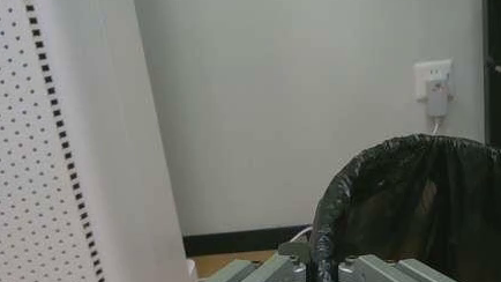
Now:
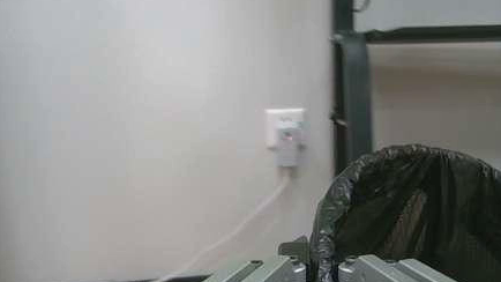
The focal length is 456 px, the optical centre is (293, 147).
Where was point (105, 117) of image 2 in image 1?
[270, 81]
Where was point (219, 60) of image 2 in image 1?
[370, 20]
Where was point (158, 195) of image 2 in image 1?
[318, 149]
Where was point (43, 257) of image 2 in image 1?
[223, 205]
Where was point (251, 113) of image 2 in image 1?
[400, 68]
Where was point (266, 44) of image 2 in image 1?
[413, 1]
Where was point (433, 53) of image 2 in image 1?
out of view
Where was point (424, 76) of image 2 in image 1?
out of view
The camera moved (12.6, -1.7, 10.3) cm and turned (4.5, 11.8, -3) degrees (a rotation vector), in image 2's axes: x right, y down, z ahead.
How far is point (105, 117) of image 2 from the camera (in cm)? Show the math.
Match in image 1: (270, 81)
Lens distortion: small
Corrected for the turn = (270, 81) rotated by (-4.5, -11.8, 3) degrees = (177, 112)
Parallax in x = 177 - 105 = 72 px
Pixels from centre = 177 - 293 = -116 px
Depth = (focal length · move right - pixels from centre · move ahead) / parallax = (456 · 12.6 - (-116) · 10.3) / 72 = (5745.6 - (-1194.8)) / 72 = 6940.4 / 72 = 96.4 cm
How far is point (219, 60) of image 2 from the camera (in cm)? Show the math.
Match in image 1: (370, 20)
Lens distortion: small
Corrected for the turn = (370, 20) rotated by (-4.5, -11.8, 3) degrees = (280, 61)
Parallax in x = 280 - 219 = 61 px
Pixels from centre = 280 - 293 = -13 px
Depth = (focal length · move right - pixels from centre · move ahead) / parallax = (456 · 12.6 - (-13) · 10.3) / 61 = (5745.6 - (-133.9)) / 61 = 5879.5 / 61 = 96.4 cm
